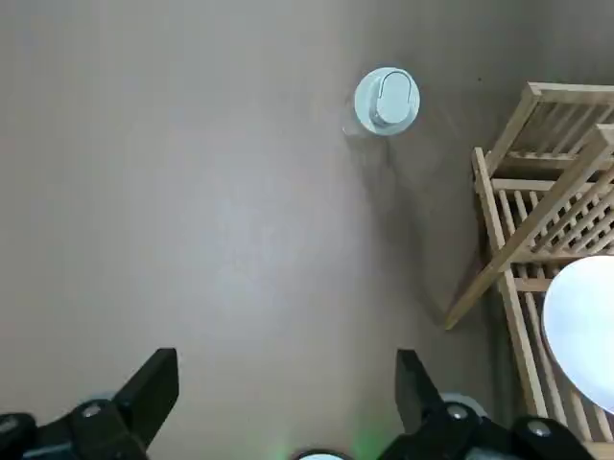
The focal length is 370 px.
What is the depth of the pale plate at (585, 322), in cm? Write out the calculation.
Actual size ~ 14.9 cm
Opposite edges: (577, 261), (577, 389)
Size in pixels = 389 - 261 = 128 px
Distance from the camera = focal length * actual size / size in pixels = 370 * 14.9 / 128 = 43.1 cm
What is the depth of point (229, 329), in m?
0.648
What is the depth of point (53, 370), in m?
0.663
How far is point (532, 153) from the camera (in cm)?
53.6
